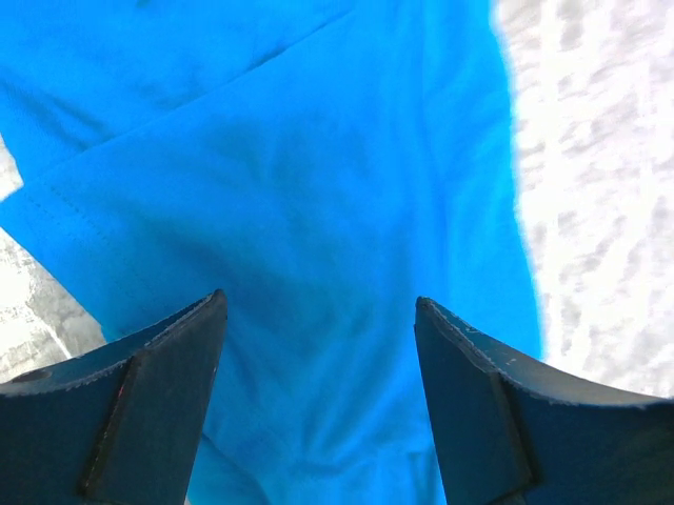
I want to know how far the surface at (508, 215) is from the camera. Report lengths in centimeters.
24.1 centimetres
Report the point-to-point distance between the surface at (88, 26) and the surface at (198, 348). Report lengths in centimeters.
11.5 centimetres
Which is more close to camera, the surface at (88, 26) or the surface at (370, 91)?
the surface at (88, 26)
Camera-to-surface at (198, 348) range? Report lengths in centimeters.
12.2 centimetres
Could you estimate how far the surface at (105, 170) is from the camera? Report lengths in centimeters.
14.3 centimetres
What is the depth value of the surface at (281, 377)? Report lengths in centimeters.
17.7 centimetres
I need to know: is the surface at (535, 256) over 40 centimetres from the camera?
no
